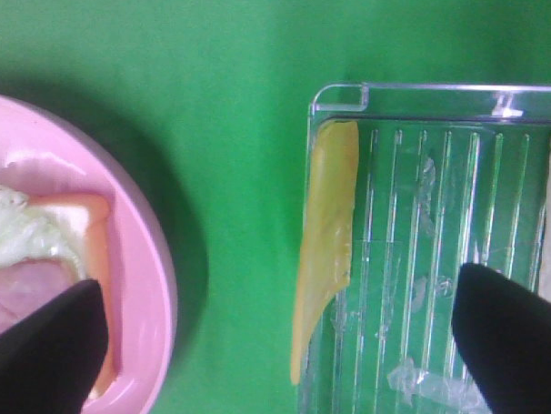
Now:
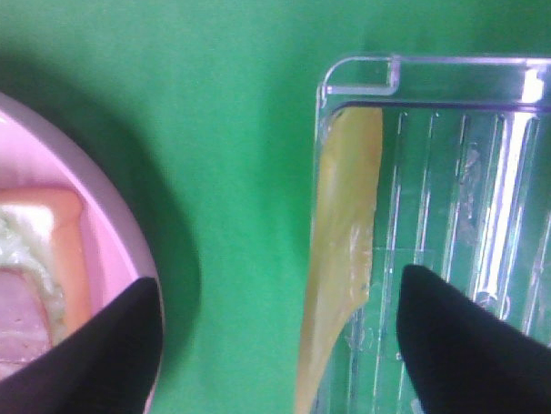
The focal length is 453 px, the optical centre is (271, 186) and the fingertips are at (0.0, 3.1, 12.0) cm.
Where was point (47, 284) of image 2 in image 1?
[80, 271]
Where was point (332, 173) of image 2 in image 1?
[318, 176]
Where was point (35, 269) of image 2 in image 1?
[70, 259]
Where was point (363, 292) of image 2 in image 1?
[345, 277]
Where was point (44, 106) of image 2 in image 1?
[87, 126]
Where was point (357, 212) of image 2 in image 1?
[339, 209]
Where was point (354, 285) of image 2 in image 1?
[337, 271]
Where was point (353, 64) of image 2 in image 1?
[334, 89]
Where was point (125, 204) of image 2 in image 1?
[149, 204]
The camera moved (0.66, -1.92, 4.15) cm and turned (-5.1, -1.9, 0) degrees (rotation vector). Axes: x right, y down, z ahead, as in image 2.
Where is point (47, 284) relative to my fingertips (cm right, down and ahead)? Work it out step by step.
Same point in image 1: (80, 271)
Lens distortion: small
Without the rotation = (80, 271) rotated by (5.1, 1.9, 0) degrees = (100, 229)
Parallax in y = 229 − 284 = -55 px
Pixels from centre = 229 − 186 = 43 px
Depth = (focal length × move down − pixels from centre × move ahead) ÷ parallax = (453 × (-1.92) − 43 × 4.15) ÷ (-55) = (-869.76 − 178.45) ÷ (-55) = -1048.21 ÷ (-55) = 19.1 cm
Right of the camera = (x − centre x) × depth ÷ focal length = (47 − 271) × 19.1 ÷ 453 = -9.4 cm
Down from the camera = (y − centre y) × depth ÷ focal length = (284 − 186) × 19.1 ÷ 453 = 4.1 cm
From the fingertips = (right, down, depth) − fingertips = (-9.4, 4.1, 19.1) − (0.0, 3.1, 12.0) = (-9.4, 1.0, 7.1) cm
Between the fingers? no
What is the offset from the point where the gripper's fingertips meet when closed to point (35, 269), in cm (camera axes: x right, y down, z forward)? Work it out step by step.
Same point in image 1: (70, 259)
Lens distortion: small
Without the rotation = (70, 259) rotated by (5.1, 1.9, 0) degrees = (90, 217)
Parallax in x = 90 − 35 = 55 px
Pixels from centre = 90 − 271 = -181 px
Depth = (focal length × move right − pixels from centre × move ahead) ÷ parallax = (453 × 0.66 − (-181) × 4.15) ÷ 55 = (298.98 − (-751.15)) ÷ 55 = 1050.13 ÷ 55 = 19.1 cm
Right of the camera ≈ -9.8 cm
Down from the camera ≈ 3.4 cm
From the fingertips = (right, down, depth) − fingertips = (-9.8, 3.4, 19.1) − (0.0, 3.1, 12.0) = (-9.8, 0.3, 7.1) cm
Between the fingers? no
